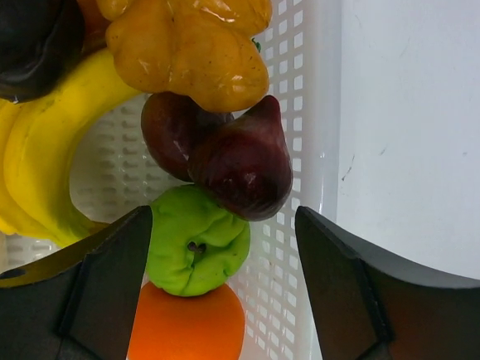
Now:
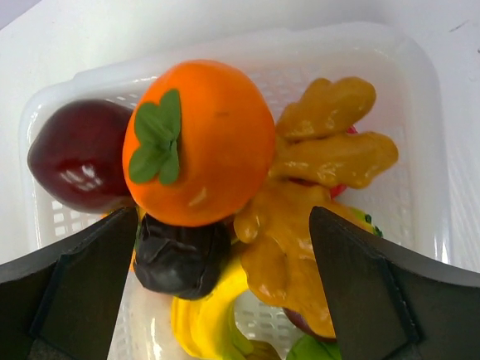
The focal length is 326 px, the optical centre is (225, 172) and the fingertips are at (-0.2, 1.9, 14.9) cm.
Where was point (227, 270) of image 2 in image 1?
[80, 65]
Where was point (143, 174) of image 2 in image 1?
out of view
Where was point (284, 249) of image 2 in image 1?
[173, 8]
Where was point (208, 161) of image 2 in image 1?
out of view
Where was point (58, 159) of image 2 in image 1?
out of view
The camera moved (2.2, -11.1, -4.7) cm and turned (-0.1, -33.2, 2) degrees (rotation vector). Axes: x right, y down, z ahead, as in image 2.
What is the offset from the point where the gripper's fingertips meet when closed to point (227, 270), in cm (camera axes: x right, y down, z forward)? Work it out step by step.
Match in image 1: (80, 65)
Lens distortion: small
With the camera's turn undone = (80, 65) rotated by (0.1, 33.2, -2) degrees = (275, 74)
Shift in y = 74 - 270 = -196 px
Pixels from centre = 74 - 172 = -98 px
Depth = (focal length × move down - pixels from centre × move ahead) / shift = (326 × (-11.1) - (-98) × (-4.7)) / (-196) = (-3618.6 - 460.6) / (-196) = -4079.2 / (-196) = 20.8 cm
Right of the camera = (x - centre x) × depth / focal length = (227 - 225) × 20.8 / 326 = 0.1 cm
Down from the camera = (y - centre y) × depth / focal length = (270 - 172) × 20.8 / 326 = 6.3 cm
Offset = (right, down, depth) - fingertips = (0.1, 6.3, 20.8) - (-0.2, 1.9, 14.9) = (0.3, 4.4, 5.9) cm
Between the fingers? no
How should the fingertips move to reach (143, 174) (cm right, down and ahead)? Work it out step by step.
Match in image 1: out of view, so can't triangulate
Depth by eye ≈ 15.0 cm
Right of the camera = (x - centre x) × depth / focal length = (143 - 225) × 15.0 / 326 = -3.8 cm
Down from the camera = (y - centre y) × depth / focal length = (174 - 172) × 15.0 / 326 = 0.1 cm
Offset = (right, down, depth) - fingertips = (-3.8, 0.1, 15.0) - (-0.2, 1.9, 14.9) = (-3.6, -1.8, 0.1) cm
Between the fingers? maybe
